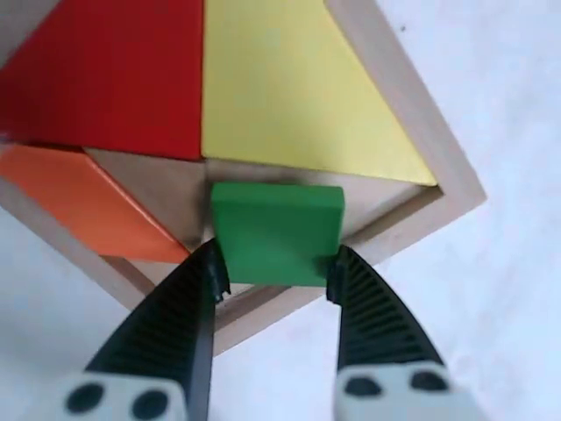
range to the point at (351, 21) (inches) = 4.1
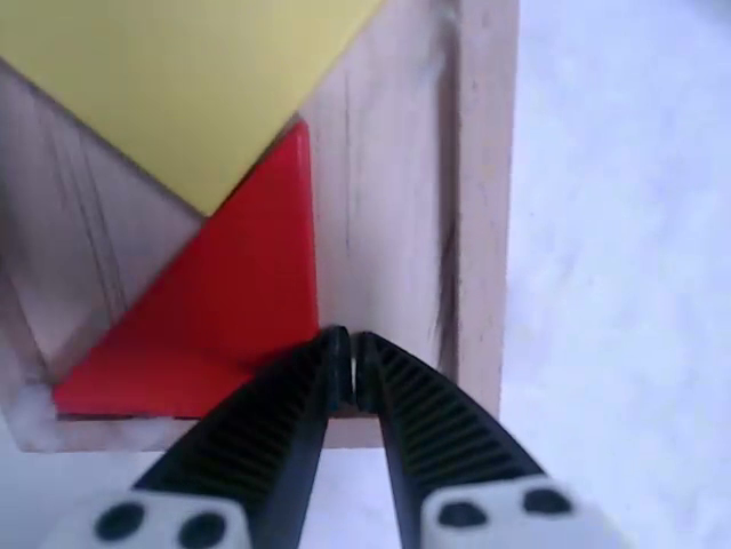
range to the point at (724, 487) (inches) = 5.9
